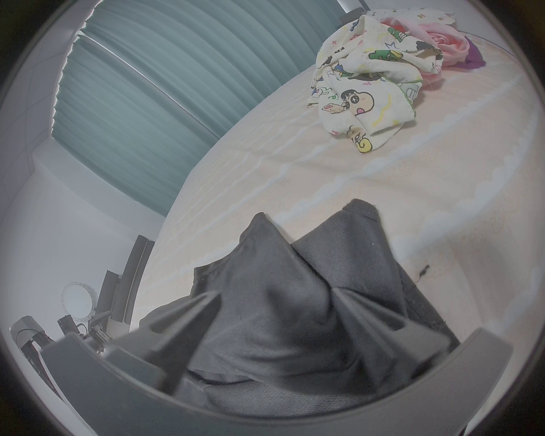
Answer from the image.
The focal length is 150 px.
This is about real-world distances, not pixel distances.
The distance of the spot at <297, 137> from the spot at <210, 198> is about 25 centimeters.
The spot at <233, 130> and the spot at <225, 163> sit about 50 centimeters from each other.
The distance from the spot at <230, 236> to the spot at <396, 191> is 20 centimeters.
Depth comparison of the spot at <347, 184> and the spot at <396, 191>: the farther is the spot at <347, 184>.
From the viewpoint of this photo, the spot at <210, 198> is 35 centimeters away.
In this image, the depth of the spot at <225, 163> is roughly 44 centimeters.
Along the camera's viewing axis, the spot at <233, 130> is 79 centimeters out.
